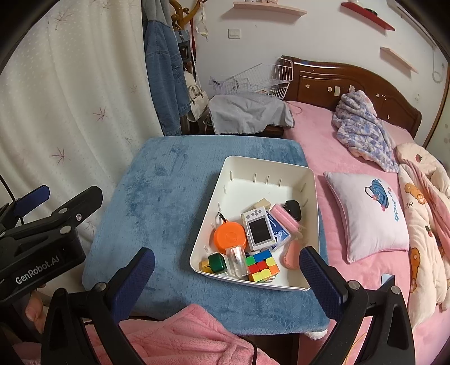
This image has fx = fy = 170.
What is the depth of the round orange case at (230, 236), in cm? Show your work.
Actual span ≈ 7.4 cm
Endpoints: (212, 241), (245, 232)
Span in pixels = √((245 - 212)² + (241 - 232)²) = 34 px
Depth = focal length × actual span / span in pixels = 170 × 7.4 / 34 = 37.0 cm
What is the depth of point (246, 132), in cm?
103.5
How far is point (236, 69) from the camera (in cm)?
108.6
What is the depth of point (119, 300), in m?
0.06
